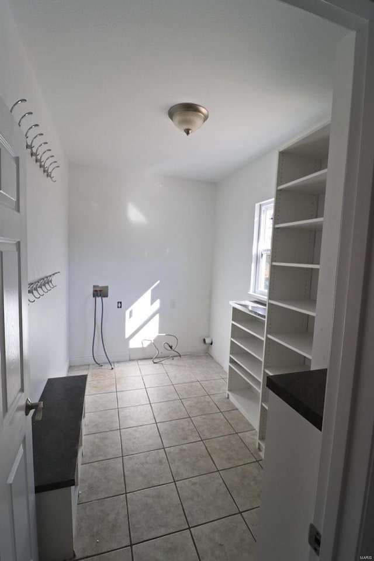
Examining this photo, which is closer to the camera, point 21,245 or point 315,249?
point 21,245

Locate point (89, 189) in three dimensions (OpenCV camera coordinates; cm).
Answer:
(-128, -119, 342)

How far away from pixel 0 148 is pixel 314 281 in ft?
7.08

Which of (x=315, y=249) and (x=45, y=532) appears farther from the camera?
(x=315, y=249)

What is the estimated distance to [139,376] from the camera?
11.0ft

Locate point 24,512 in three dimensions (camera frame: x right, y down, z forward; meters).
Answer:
(-0.61, 0.87, 0.98)

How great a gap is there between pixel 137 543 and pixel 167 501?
0.29 meters

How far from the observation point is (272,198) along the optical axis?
263 cm

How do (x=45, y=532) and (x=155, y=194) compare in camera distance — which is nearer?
(x=45, y=532)

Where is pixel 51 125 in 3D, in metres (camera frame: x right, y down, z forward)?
(-1.13, -1.30, 2.18)

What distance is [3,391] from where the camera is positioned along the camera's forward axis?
79 cm

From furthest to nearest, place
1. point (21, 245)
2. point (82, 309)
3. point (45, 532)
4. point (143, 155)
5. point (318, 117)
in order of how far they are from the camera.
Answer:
point (82, 309)
point (143, 155)
point (318, 117)
point (45, 532)
point (21, 245)

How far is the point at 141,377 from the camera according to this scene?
329 cm

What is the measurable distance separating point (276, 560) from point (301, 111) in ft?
8.29

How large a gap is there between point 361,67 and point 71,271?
11.5ft

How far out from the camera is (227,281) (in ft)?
11.7

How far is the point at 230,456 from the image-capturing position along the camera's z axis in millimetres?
2061

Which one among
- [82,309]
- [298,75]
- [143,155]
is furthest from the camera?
[82,309]

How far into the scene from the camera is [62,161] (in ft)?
9.35

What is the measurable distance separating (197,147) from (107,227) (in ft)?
5.29

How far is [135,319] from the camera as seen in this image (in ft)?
12.4

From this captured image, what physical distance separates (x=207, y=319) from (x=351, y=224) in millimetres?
3693

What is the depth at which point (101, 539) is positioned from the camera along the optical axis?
1439 millimetres
